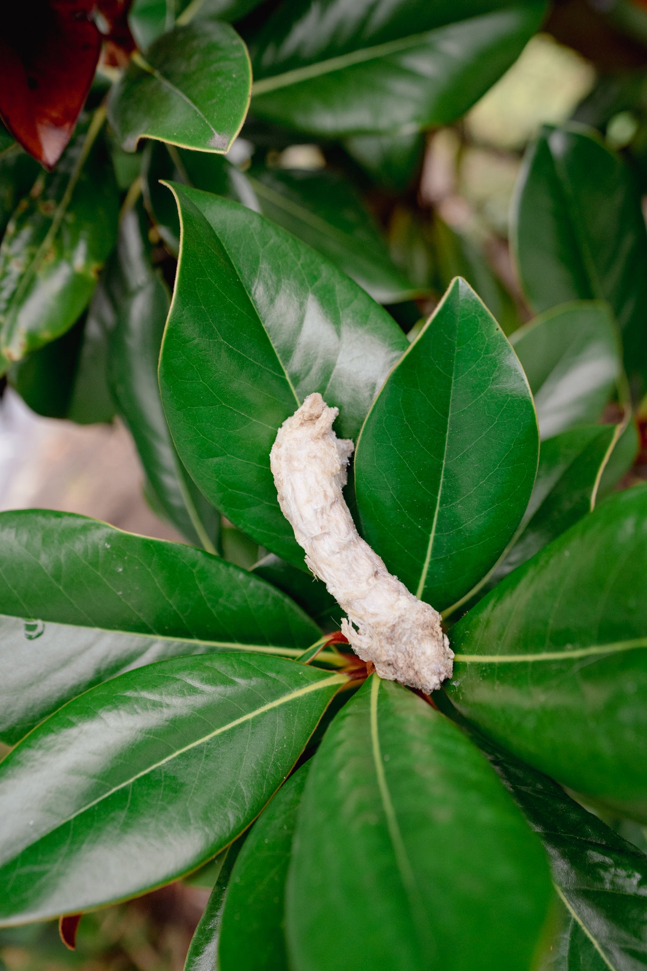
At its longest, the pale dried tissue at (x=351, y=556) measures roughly 8.9 centimetres.
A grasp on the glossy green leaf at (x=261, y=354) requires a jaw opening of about 7.3 centimetres.
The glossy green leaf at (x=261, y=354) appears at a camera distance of 21.6 centimetres.
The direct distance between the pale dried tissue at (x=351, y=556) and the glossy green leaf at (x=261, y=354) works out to 6.8 centimetres.
